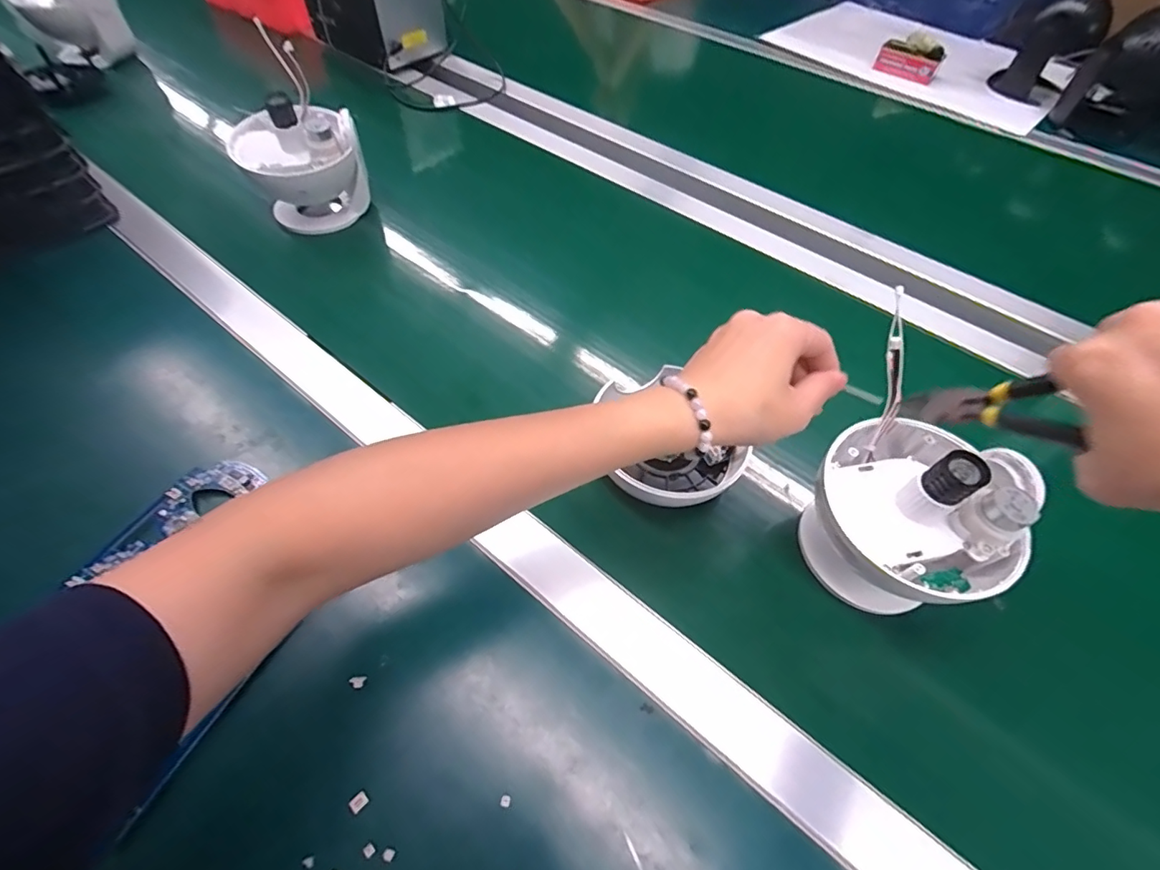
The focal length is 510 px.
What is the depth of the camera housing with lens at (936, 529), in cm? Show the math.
Edges: (799, 518), (1039, 518)
True size ~ 15.4 cm
Apparent size = 1039 - 799 = 240 px
Depth = focal length * true size / apparent size = 510 * 15.4 / 240 = 32.7 cm
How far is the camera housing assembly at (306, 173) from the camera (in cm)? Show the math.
Edges: (231, 160), (365, 161)
True size ~ 13.9 cm
Apparent size = sqrt((365 - 231)**2 + (161 - 160)**2) = 134 px
Depth = focal length * true size / apparent size = 510 * 13.9 / 134 = 52.9 cm
